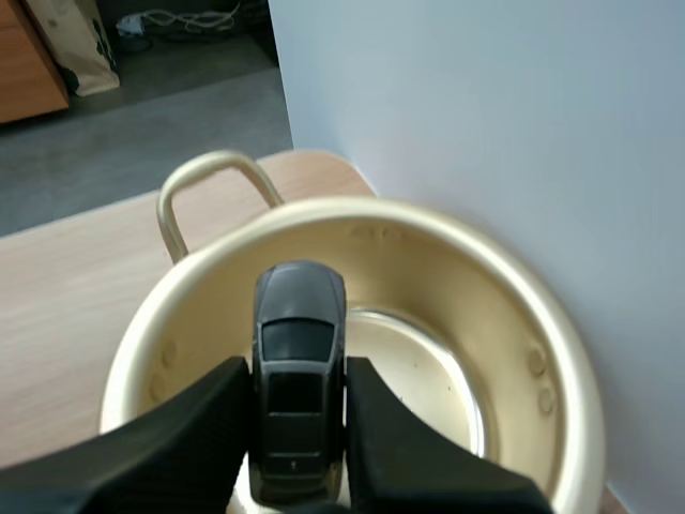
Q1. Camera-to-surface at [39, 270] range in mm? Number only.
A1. 261

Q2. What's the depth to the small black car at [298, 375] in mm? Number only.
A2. 103

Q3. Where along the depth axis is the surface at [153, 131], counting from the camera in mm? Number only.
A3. 1448

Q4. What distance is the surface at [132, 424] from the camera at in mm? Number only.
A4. 75

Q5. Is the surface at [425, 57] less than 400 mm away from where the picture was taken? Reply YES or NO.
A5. YES

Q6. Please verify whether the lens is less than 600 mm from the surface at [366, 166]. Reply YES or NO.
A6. YES

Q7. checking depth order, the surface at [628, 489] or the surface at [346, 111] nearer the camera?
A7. surface at [628, 489]

